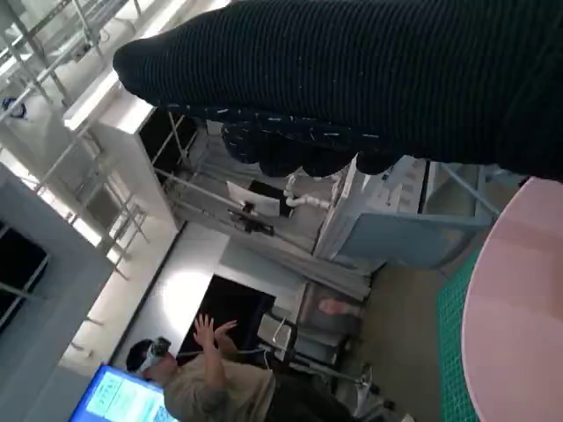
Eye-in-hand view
Which is farther from the spot the photo was taken from, the surface at (543, 311) or the surface at (149, 389)? Reply in plain English.
Of the surface at (543, 311) and the surface at (149, 389), the one with the larger depth is the surface at (149, 389).
what is distance of the surface at (514, 263) to the camera
Use centimetres. Reply in plain English.
From the lens, the surface at (514, 263) is about 27.2cm away.
Calculate the distance from the surface at (516, 381) to the surface at (499, 391). Use centimetres. Reply in plain English.
The real-world distance between the surface at (516, 381) and the surface at (499, 391) is approximately 1.9cm.
